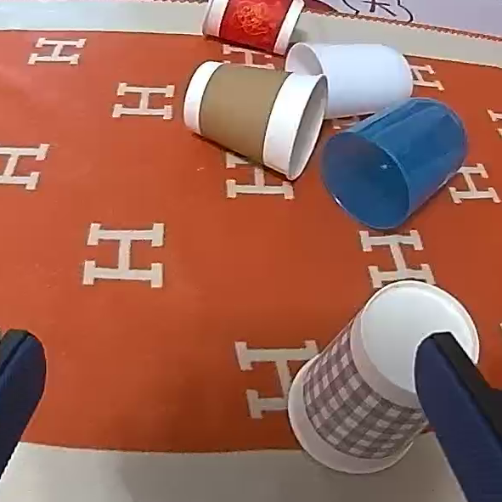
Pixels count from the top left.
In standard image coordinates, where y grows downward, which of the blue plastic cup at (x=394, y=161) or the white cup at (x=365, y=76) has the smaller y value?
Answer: The white cup
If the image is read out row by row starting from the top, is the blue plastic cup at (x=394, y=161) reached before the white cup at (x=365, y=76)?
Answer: No
